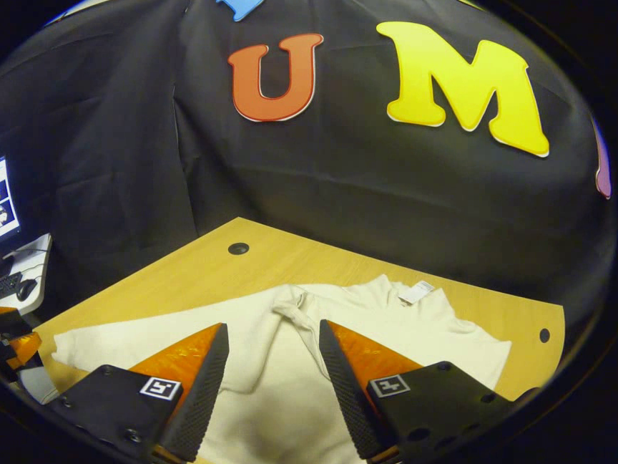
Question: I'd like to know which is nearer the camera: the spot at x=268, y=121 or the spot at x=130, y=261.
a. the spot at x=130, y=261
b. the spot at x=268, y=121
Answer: b. the spot at x=268, y=121

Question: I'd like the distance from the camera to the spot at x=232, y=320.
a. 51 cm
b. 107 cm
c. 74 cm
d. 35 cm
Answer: d. 35 cm

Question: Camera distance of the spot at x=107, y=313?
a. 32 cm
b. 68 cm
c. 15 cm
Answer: a. 32 cm

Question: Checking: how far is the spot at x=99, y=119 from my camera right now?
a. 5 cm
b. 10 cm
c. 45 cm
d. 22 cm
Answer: c. 45 cm

